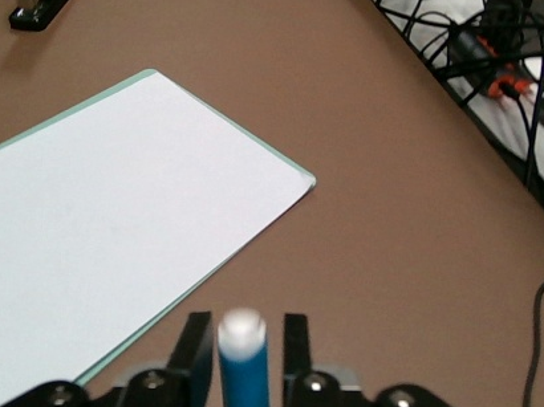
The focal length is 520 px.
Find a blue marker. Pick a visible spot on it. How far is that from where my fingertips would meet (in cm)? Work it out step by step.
Where the fingertips would meet: at (250, 345), depth: about 16.4 cm
Blue marker: at (242, 336), depth: about 15.2 cm
Ahead = object depth - fingertip depth = 15.2 - 16.4 = -1.2 cm
Right of the fingertips: about -0.2 cm
Down from the fingertips: about -0.7 cm
Distance = sqrt(ahead^2 + right^2 + down^2) = sqrt((-1.2)^2 + (-0.2)^2 + (-0.7)^2) = 1.4 cm
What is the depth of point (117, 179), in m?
0.416
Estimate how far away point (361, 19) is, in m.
0.626
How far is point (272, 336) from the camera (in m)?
0.332
